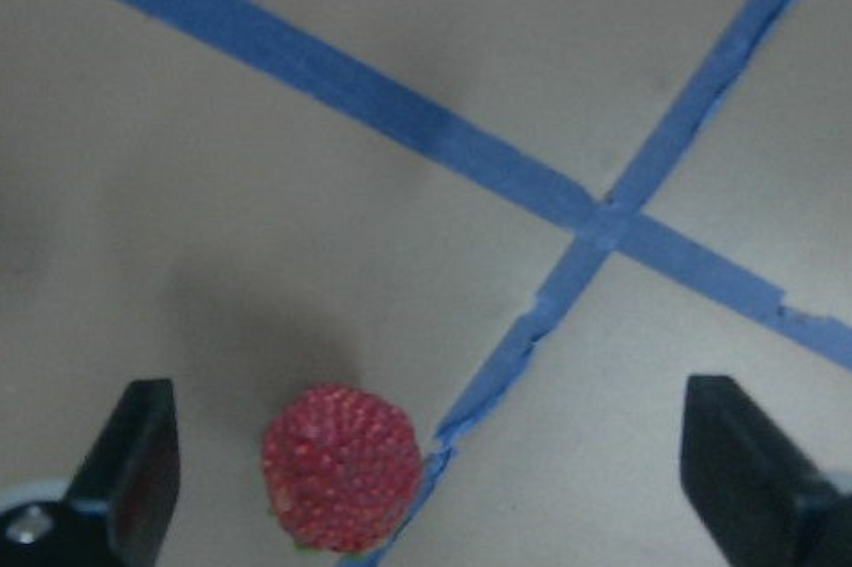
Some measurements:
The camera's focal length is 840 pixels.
- grip width for the strawberry: 1.2 in
- the strawberry depth: 5.9 in
